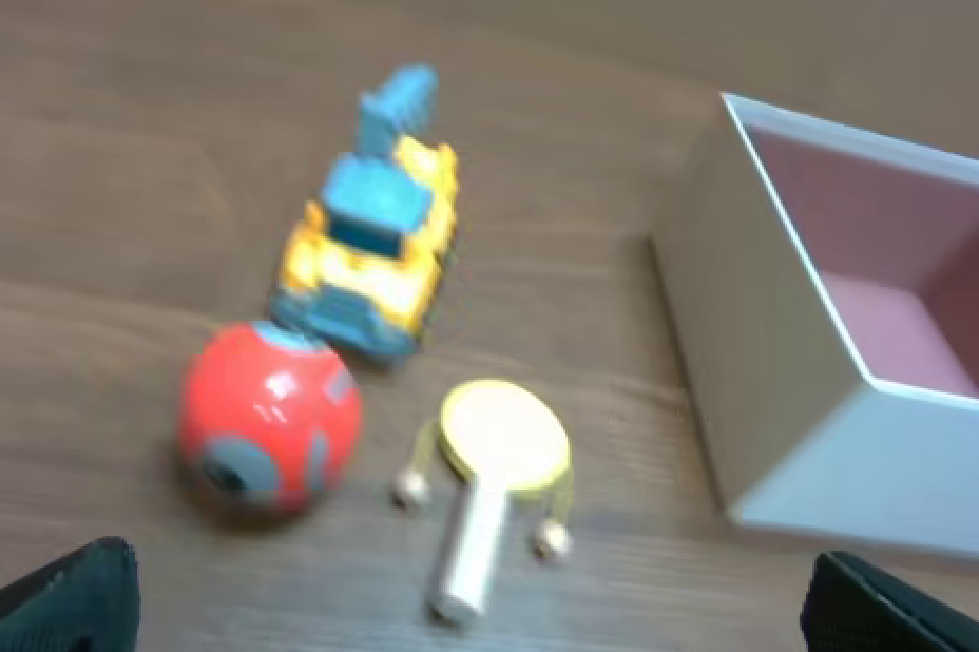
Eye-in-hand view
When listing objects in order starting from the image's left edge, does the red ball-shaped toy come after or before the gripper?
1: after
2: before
2
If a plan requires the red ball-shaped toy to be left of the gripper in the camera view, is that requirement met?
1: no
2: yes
2
